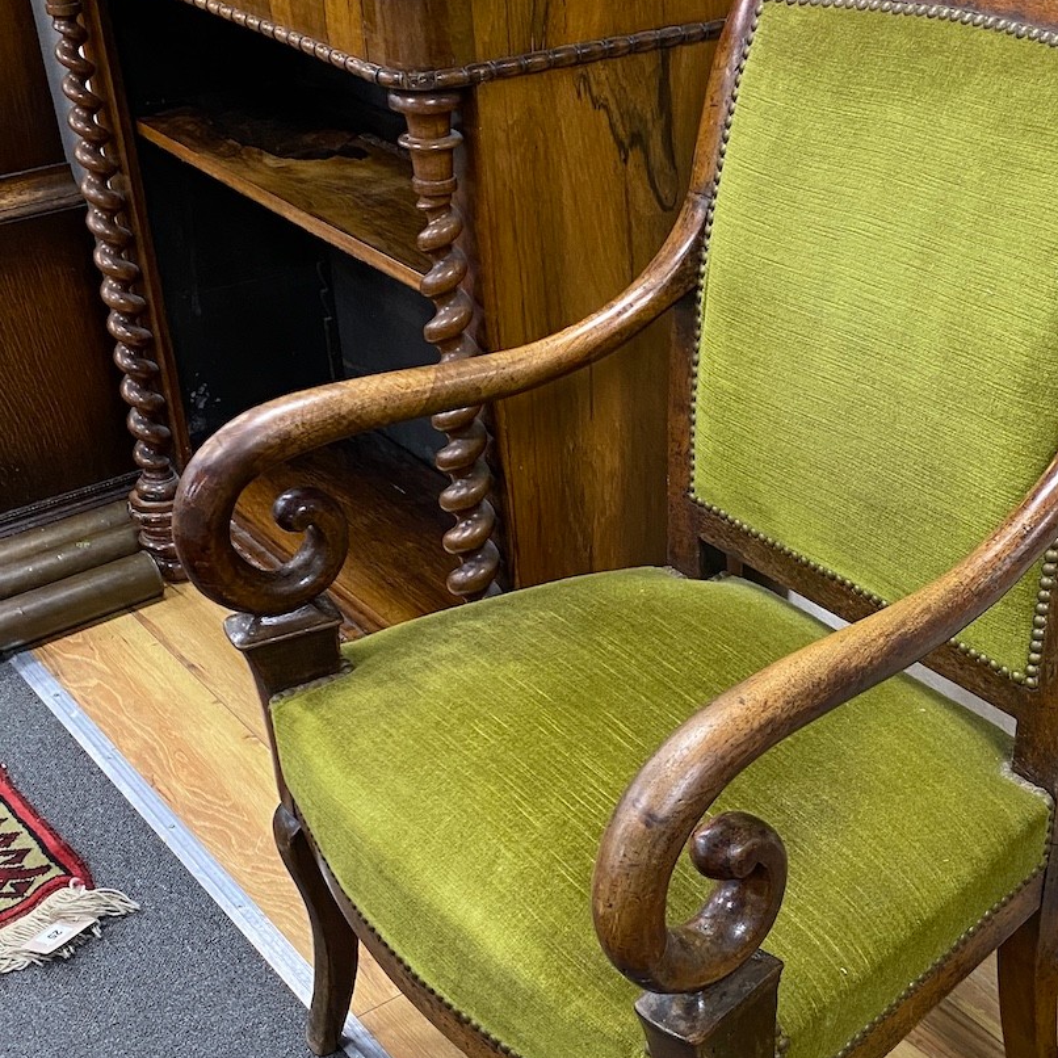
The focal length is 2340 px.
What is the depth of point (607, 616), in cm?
173.8
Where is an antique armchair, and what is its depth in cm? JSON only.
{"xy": [705, 700], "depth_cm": 164.5}
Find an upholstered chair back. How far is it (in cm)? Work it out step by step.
Location: (914, 284)
Opposite edges: (855, 588), (966, 16)
Size in pixels = sqrt((966 - 855)^2 + (588 - 16)^2) = 583 px
Physical size: about 39.9 cm
Depth = focal length * physical size / size in pixels = 2340 * 39.9 / 583 = 160.1 cm
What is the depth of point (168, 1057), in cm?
197.8
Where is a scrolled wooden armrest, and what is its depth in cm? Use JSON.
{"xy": [798, 704], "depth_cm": 134.9}
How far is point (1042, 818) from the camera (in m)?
1.617
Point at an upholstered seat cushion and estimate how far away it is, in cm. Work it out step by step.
Location: (549, 768)
Opposite edges: (285, 768), (1040, 861)
Size in pixels = sqrt((1040 - 285)^2 + (861 - 768)^2) = 761 px
Physical size: about 51.1 cm
Depth = focal length * physical size / size in pixels = 2340 * 51.1 / 761 = 157.1 cm
